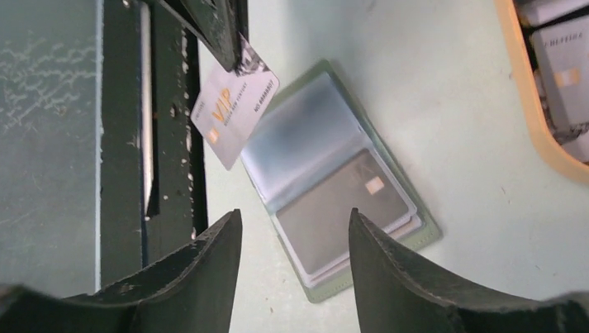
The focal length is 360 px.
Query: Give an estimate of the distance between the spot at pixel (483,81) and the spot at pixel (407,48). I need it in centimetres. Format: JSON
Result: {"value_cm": 5.8}
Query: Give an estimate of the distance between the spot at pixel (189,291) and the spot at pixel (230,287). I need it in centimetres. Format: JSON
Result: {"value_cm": 5.1}
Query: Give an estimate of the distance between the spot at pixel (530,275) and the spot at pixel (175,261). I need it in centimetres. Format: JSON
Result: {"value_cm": 20.8}
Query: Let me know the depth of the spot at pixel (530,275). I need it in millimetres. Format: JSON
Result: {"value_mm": 205}
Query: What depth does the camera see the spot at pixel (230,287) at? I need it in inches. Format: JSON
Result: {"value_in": 5.0}
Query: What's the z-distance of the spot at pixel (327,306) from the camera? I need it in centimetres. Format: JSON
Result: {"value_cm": 25.3}
